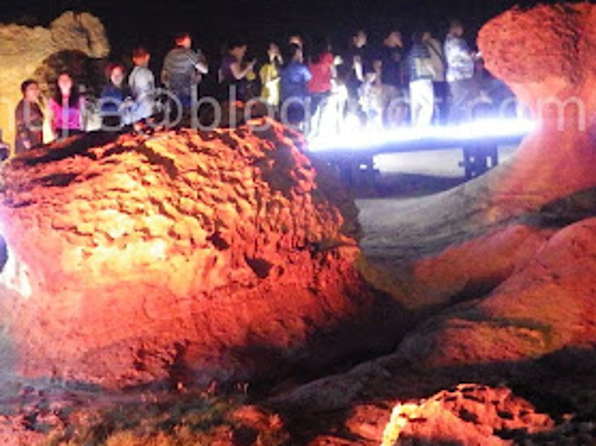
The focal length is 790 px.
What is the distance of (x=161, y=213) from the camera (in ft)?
18.6

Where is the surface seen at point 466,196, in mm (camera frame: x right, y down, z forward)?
(2135, -383, 10569)

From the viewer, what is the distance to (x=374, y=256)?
9.21m

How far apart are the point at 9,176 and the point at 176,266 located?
58.7 inches

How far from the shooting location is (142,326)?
5.76m

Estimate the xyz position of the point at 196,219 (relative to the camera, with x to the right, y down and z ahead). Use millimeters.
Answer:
(-752, -29, 5761)

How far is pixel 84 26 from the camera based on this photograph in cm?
1481

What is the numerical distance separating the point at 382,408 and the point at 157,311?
1.83m

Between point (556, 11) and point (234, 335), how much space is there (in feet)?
21.1

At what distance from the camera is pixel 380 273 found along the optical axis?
7378 millimetres

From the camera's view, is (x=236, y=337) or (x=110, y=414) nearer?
(x=110, y=414)

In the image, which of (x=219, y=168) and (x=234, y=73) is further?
(x=234, y=73)

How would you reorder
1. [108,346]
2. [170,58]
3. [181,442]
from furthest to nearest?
[170,58]
[108,346]
[181,442]

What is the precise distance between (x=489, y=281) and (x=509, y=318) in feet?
5.87

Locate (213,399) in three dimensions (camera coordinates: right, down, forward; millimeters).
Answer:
(-519, 1038, 4839)

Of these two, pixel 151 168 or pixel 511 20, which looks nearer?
pixel 151 168

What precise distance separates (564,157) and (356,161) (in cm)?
378

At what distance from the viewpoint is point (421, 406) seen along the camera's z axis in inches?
127

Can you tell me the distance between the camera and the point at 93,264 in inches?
223

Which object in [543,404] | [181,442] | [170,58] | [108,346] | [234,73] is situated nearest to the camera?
[543,404]

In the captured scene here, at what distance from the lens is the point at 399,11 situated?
3057 cm

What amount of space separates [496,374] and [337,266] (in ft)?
5.73

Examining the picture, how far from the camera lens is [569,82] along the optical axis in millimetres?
10017
